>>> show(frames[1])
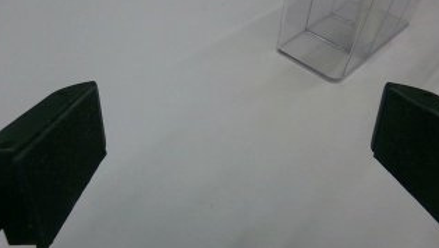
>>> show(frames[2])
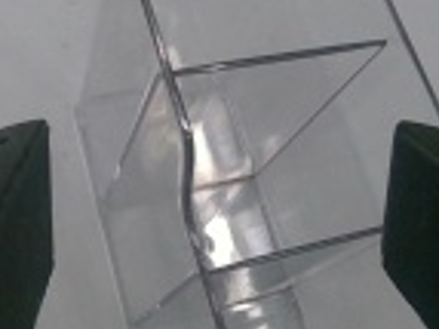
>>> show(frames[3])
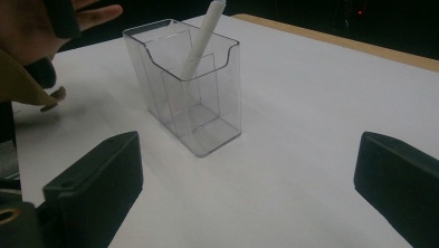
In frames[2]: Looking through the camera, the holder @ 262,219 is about 25cm away.
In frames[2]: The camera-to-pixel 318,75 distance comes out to 18cm.
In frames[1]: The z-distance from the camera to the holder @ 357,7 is 18cm.
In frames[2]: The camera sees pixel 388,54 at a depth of 17cm.
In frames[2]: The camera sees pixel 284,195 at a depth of 24cm.
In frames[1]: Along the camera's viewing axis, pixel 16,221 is 6cm out.
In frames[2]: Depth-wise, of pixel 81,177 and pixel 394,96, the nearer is pixel 394,96.
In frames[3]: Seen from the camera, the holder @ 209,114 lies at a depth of 22cm.
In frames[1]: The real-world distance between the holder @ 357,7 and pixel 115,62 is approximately 18cm.
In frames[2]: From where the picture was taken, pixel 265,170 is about 25cm away.
